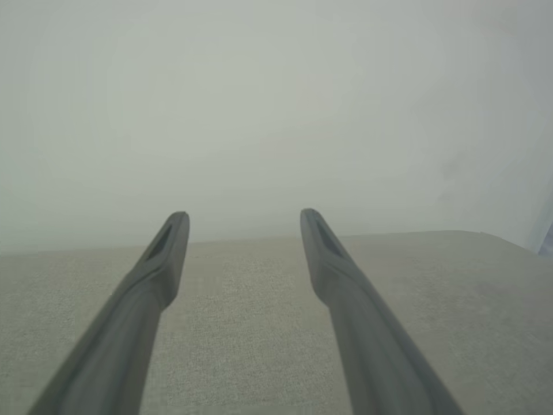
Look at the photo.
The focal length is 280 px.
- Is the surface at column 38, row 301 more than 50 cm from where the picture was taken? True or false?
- False.
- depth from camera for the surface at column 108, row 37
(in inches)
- Around 18.2 in.
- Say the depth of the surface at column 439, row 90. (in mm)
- Around 687 mm.
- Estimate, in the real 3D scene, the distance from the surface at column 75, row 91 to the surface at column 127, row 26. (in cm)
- Around 15.2 cm.
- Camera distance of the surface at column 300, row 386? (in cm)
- Around 25.0 cm.
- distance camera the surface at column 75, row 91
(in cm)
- Around 48.0 cm.
